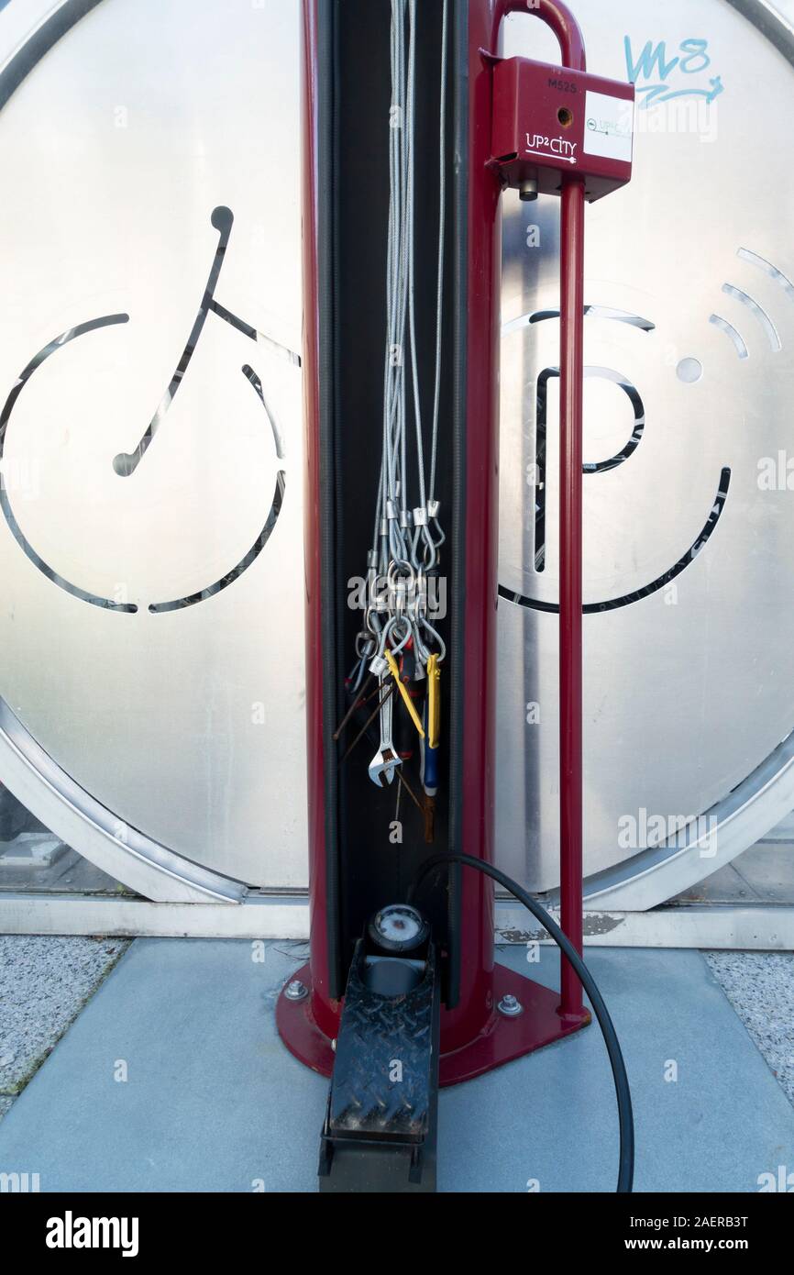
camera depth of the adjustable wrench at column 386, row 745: 1.16 m
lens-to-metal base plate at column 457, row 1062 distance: 1.23 m
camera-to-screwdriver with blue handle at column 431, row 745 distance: 1.15 m
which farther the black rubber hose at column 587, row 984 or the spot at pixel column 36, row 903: The spot at pixel column 36, row 903
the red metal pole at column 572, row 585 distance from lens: 1.26 m
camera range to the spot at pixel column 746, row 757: 1.52 m
